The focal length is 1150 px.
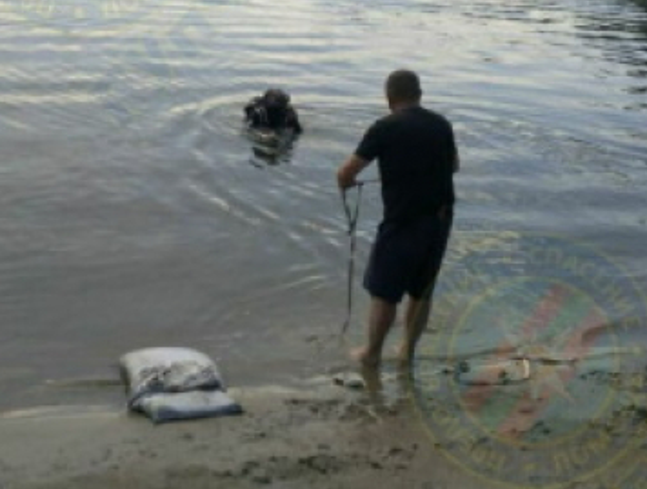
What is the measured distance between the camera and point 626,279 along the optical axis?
38.7ft

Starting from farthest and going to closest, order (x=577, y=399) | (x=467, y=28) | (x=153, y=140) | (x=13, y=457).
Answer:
(x=467, y=28)
(x=153, y=140)
(x=577, y=399)
(x=13, y=457)

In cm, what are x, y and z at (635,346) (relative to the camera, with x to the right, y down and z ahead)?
(260, 84, 994)

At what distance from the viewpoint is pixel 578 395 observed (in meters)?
8.53

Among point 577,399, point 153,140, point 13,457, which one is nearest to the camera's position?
point 13,457

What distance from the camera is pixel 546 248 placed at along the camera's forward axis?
40.7 feet

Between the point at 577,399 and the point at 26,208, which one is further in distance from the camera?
the point at 26,208

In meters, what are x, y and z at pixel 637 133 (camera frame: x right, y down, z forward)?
(4.91, -1.76, 18.40)

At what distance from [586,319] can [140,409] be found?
4675 mm

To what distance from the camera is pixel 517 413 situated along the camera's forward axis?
8.10 meters

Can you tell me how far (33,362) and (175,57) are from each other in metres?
13.1

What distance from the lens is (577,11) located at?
34.5 metres

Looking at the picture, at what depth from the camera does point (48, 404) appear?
777 cm

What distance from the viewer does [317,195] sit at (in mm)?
13284

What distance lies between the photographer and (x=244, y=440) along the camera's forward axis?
290 inches

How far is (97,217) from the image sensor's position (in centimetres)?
1153

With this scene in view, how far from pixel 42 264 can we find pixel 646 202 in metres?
7.89

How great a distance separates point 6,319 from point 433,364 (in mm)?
3371

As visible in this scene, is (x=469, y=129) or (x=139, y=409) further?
(x=469, y=129)

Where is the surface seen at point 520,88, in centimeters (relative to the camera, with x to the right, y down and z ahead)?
(362, -290, 2134)

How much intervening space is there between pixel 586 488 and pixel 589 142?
11128 millimetres

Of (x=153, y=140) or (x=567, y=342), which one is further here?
(x=153, y=140)

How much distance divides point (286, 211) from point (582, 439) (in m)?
5.47
